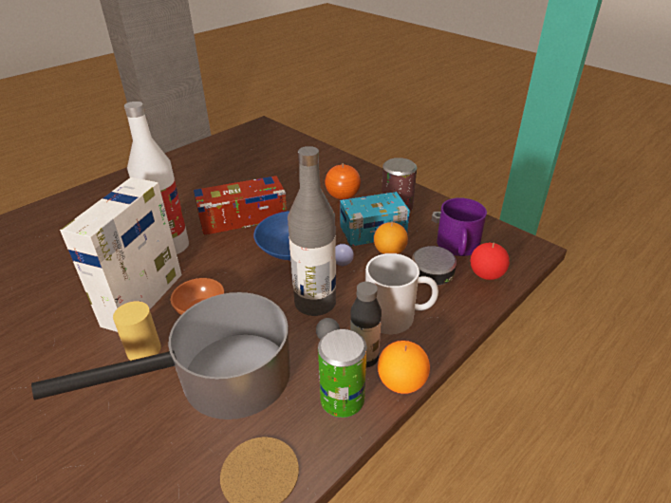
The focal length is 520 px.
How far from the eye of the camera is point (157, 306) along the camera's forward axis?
3.086 ft

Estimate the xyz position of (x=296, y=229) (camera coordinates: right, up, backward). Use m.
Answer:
(-0.060, 0.035, -0.809)

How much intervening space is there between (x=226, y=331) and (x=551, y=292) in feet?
5.900

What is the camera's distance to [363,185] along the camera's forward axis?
1268 mm

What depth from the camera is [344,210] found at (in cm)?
107.0

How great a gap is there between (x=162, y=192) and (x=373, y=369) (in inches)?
19.93

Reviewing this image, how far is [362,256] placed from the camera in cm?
104.7

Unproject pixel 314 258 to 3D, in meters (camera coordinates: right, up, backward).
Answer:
(-0.034, -0.012, -0.836)

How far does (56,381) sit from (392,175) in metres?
0.723

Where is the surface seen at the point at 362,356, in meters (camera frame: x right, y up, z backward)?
(0.035, -0.140, -0.687)

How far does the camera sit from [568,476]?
1590 millimetres

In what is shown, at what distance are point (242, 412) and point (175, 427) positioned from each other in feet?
0.318

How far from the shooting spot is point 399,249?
1.017 metres

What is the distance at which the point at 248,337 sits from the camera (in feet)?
2.861

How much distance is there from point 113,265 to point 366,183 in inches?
25.61

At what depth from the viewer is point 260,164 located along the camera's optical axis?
1355 mm

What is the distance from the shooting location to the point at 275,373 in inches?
29.23

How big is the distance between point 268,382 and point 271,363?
3.6 cm
